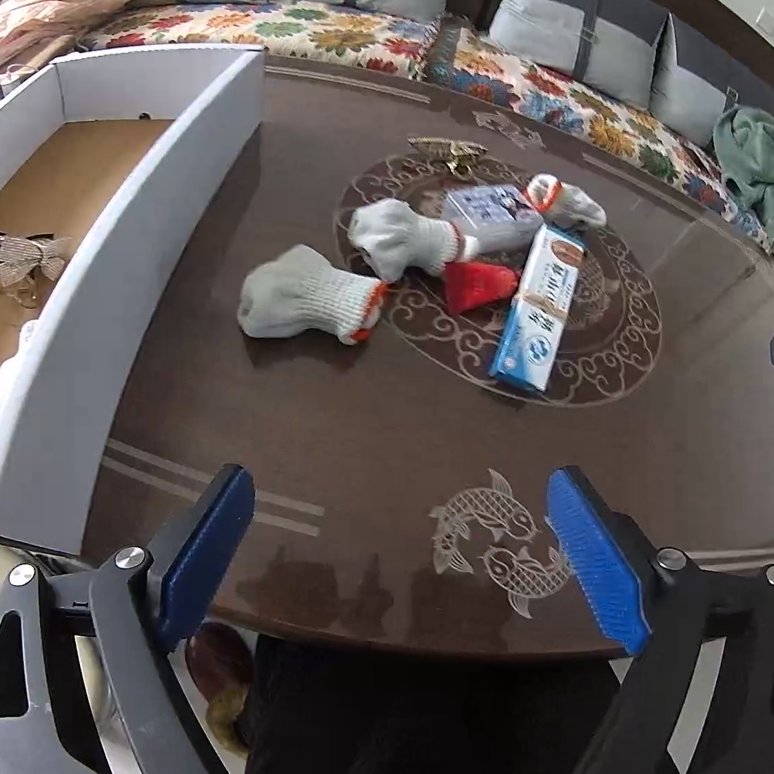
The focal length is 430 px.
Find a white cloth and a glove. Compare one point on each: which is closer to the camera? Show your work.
White cloth: pixel (294, 293), depth ≈ 28.0 cm
Glove: pixel (393, 237), depth ≈ 32.2 cm
Compare the depths: 28.0 < 32.2
Closer: white cloth
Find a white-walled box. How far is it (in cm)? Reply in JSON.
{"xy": [68, 156], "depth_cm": 35.7}
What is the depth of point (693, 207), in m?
0.615
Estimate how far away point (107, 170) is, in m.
0.355
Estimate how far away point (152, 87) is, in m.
0.373
